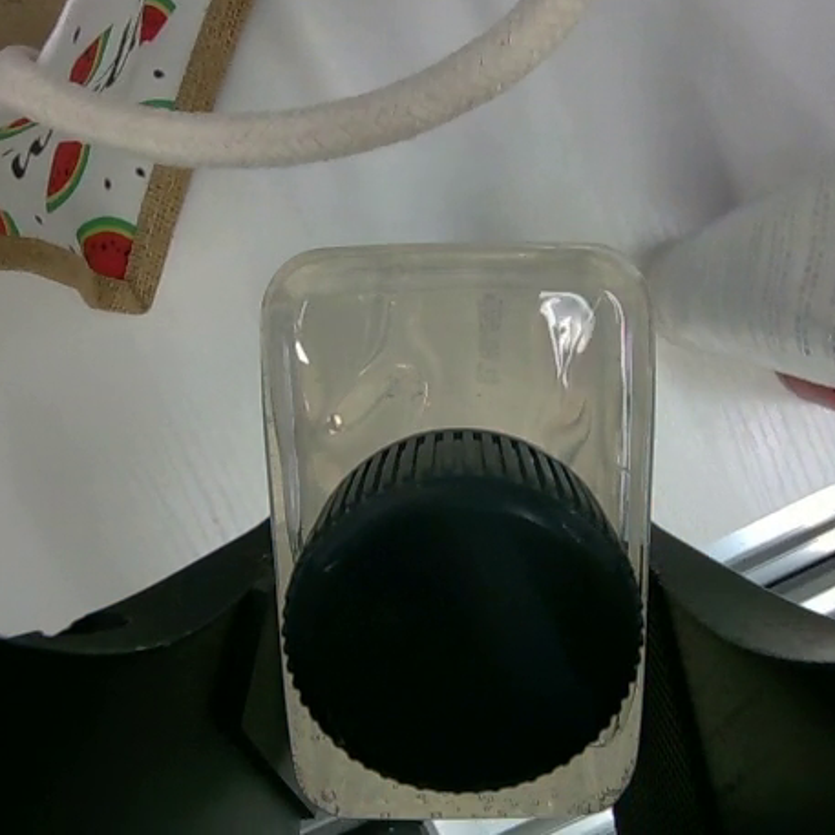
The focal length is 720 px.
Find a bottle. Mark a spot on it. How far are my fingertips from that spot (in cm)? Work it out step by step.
Where the fingertips would meet: pixel (459, 489), depth ≈ 14.9 cm
Bottle: pixel (459, 391), depth ≈ 8.7 cm
Forward = object depth − fingertip depth = 8.7 − 14.9 = -6.2 cm
Right of the fingertips ≈ 0.0 cm
Down from the fingertips ≈ -2.0 cm
Distance = √(forward² + right² + down²) = √((-6.2)² + 0.0² + (-2.0)²) = 6.5 cm
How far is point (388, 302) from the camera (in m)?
0.08
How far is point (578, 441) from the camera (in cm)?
9.0
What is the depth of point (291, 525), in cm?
9.2
